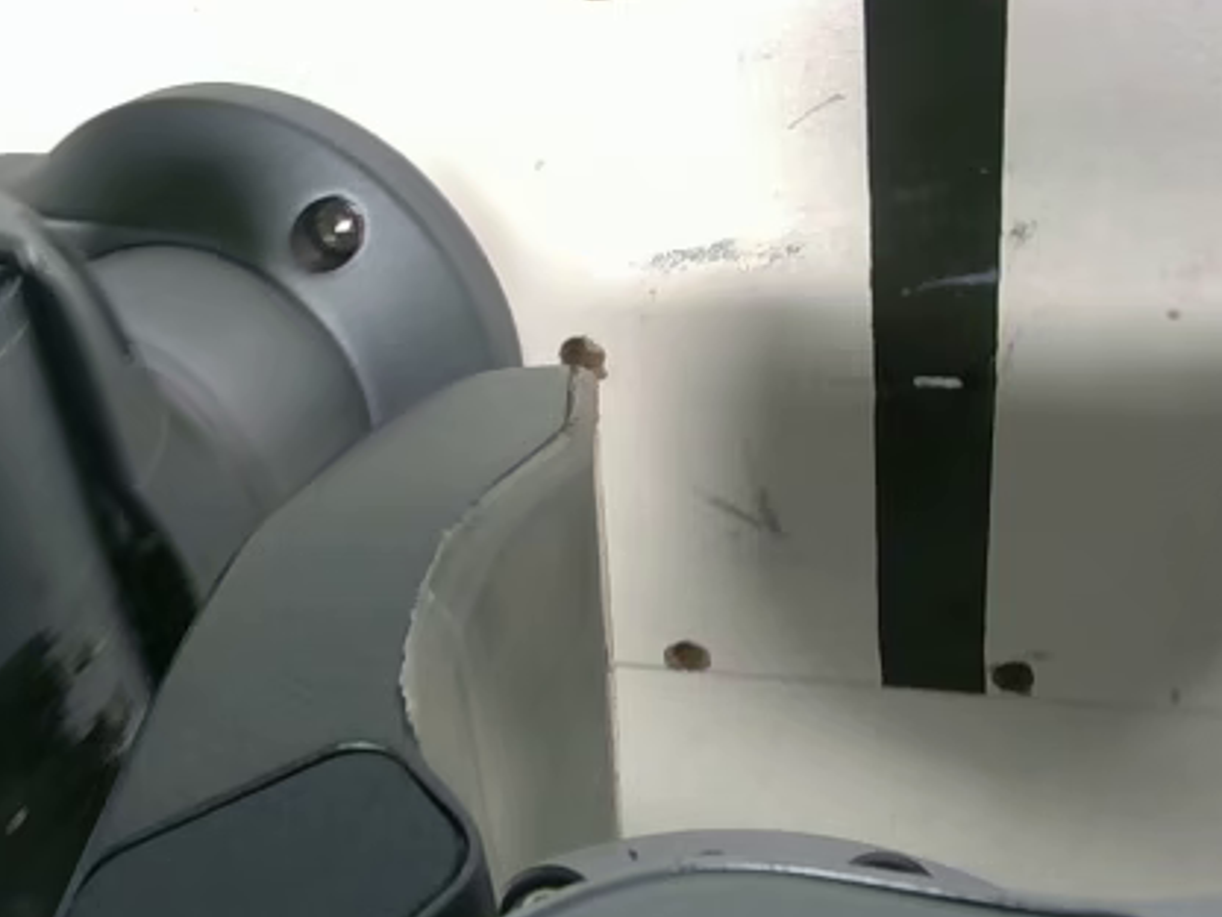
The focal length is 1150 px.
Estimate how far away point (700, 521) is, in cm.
22.4
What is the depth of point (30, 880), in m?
0.14
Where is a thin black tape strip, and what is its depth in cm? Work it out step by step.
Location: (938, 265)
Edges: (870, 262), (999, 266)
Apparent span = √((999 - 870)² + (266 - 262)²) = 129 px
Actual span ≈ 2.0 cm
Distance from the camera = focal length · actual span / apparent span = 1150 · 2.0 / 129 = 17.8 cm
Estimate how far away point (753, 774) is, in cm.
25.5
